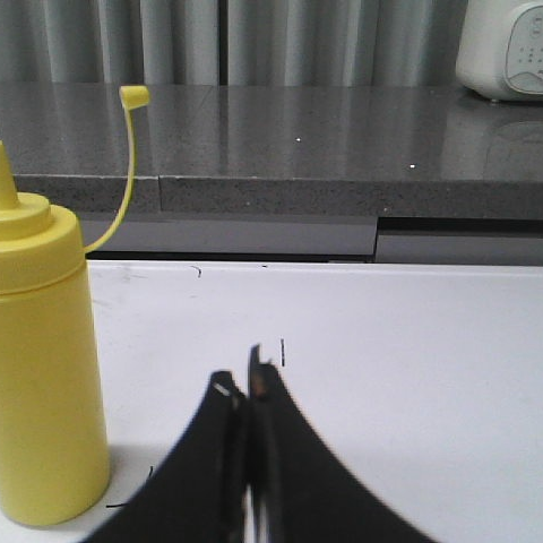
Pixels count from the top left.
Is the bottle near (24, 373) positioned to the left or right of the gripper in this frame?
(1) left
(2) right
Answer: 1
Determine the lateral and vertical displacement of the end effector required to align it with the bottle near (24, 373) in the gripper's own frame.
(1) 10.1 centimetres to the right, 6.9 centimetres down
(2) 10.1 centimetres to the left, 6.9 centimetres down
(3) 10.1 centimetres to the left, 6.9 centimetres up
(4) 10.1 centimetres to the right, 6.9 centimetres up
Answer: 2
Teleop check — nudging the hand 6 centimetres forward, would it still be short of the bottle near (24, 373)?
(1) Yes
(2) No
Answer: 1
